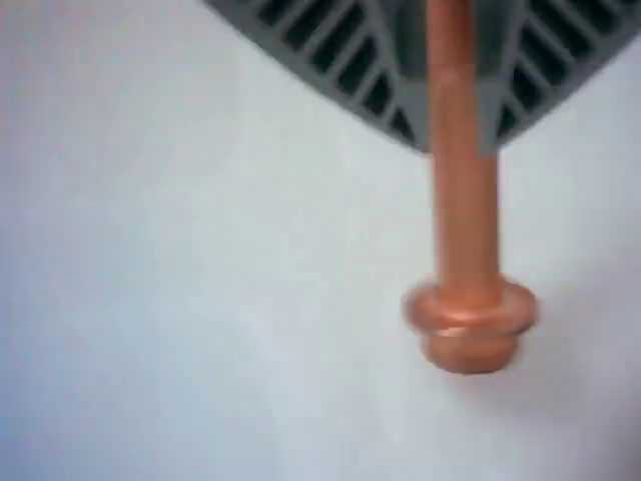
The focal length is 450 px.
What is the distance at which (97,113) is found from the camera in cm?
15.4

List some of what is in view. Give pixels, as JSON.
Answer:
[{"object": "copper bolt", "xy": [466, 242]}]
